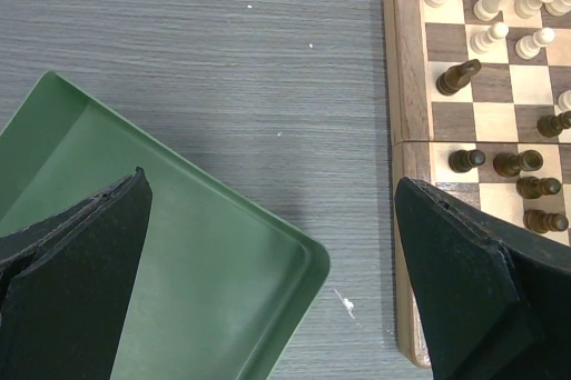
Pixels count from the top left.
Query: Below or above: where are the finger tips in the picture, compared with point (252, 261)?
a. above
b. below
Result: a
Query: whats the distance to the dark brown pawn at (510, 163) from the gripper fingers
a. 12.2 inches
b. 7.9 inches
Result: b
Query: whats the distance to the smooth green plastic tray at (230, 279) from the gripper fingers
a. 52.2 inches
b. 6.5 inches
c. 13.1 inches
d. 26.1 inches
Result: b
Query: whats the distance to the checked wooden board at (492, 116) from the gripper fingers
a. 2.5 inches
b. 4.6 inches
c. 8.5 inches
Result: c
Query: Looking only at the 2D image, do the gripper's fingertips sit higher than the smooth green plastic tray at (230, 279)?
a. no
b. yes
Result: b
